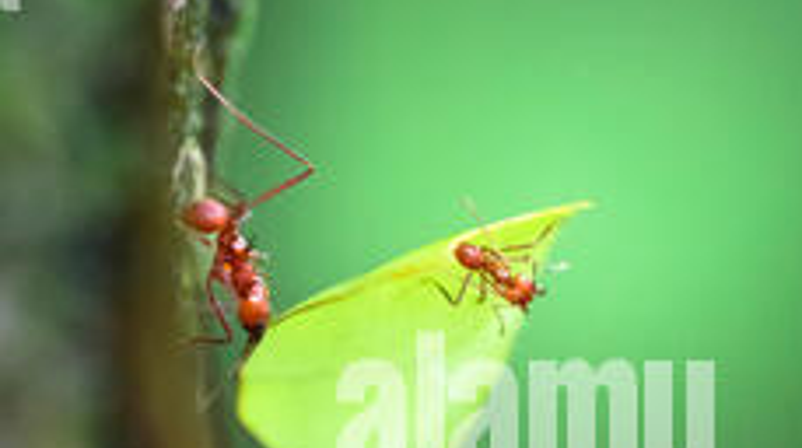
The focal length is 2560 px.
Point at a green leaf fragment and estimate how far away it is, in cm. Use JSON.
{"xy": [390, 365], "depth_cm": 10.7}
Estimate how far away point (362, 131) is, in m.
0.172
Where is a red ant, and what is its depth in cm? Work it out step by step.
Position in the image: (236, 243)
Edges: (243, 113), (243, 362)
Size in pixels = 362 - 113 = 249 px
True size ≈ 1.1 cm
Depth = focal length * true size / size in pixels = 2560 * 1.1 / 249 = 11.3 cm
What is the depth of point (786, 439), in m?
0.179
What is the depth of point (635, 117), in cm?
17.2
